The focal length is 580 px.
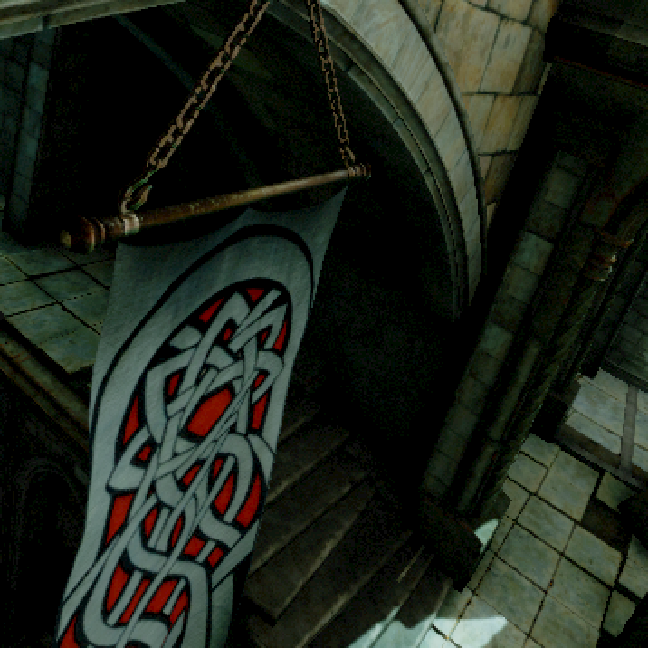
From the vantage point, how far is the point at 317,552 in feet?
24.7

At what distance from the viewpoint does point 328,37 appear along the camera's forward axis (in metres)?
2.83

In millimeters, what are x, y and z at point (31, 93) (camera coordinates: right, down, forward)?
(-4757, -3872, 9777)

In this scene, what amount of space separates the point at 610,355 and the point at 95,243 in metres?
14.7

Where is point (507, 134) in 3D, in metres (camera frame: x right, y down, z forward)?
(1.96, -2.01, 5.72)

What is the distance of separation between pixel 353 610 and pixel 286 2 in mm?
6828

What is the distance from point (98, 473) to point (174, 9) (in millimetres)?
4095

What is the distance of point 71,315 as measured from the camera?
951cm

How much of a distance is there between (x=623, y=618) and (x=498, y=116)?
7211 mm

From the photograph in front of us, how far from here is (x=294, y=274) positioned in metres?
3.44

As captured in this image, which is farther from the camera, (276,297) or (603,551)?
(603,551)

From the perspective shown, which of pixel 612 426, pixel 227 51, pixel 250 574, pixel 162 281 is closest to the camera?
pixel 227 51

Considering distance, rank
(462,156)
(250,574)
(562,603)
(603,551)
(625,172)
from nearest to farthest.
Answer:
(462,156)
(625,172)
(250,574)
(562,603)
(603,551)

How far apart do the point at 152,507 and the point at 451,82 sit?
128 inches

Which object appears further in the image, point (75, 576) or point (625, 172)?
point (625, 172)

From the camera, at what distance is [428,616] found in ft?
25.2

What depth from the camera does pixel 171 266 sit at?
98.5 inches

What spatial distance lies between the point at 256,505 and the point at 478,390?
11.4 feet

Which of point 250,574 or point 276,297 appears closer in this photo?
point 276,297

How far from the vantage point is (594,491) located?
33.9 feet

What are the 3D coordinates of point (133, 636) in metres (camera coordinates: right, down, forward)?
(-1.16, 1.92, 4.24)

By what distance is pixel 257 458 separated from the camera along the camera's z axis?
4.35m

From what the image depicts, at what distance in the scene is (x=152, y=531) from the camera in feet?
12.2
